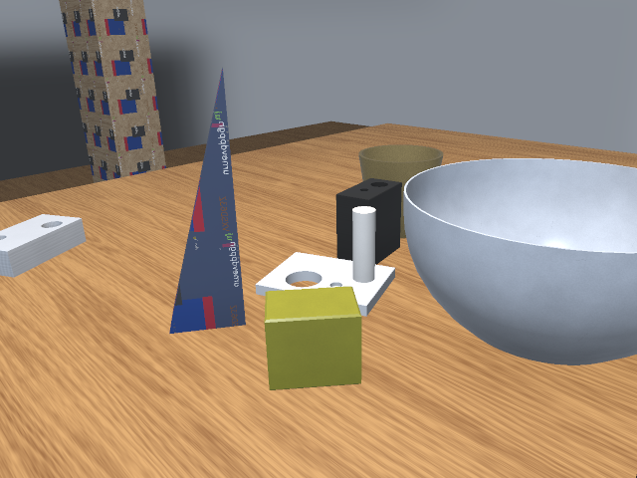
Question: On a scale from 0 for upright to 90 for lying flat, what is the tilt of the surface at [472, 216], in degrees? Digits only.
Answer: 19

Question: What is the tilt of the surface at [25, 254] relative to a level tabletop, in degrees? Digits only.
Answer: 90

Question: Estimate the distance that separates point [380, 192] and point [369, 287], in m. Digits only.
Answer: 0.093

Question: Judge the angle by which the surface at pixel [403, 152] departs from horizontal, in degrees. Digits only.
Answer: 81

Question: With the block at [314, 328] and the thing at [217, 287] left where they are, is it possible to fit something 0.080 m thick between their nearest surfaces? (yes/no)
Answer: No

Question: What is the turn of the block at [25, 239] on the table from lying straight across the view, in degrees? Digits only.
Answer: 71

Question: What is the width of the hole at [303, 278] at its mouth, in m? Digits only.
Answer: 0.031

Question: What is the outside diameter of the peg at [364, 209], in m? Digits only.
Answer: 0.018

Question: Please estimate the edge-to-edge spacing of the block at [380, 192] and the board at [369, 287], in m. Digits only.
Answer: 0.005

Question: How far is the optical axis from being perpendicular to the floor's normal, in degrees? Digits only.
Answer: 21

